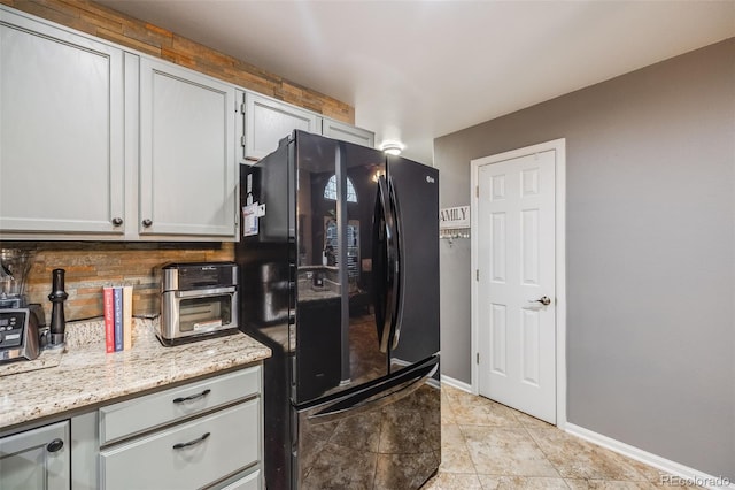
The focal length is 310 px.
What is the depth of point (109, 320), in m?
1.345
